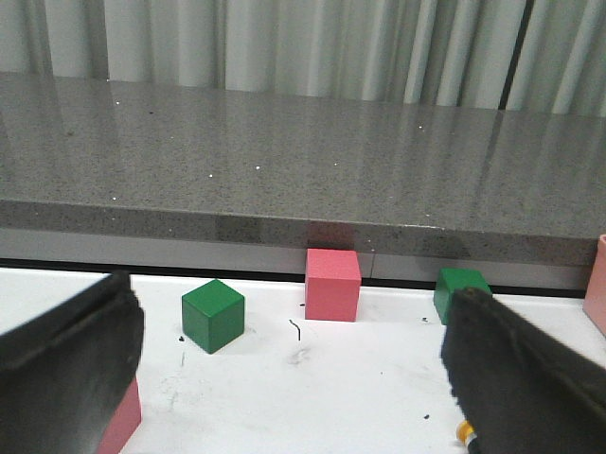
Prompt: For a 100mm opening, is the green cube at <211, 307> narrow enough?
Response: Yes.

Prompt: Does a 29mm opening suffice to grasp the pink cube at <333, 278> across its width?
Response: No.

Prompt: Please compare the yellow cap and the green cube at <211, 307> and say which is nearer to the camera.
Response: The yellow cap.

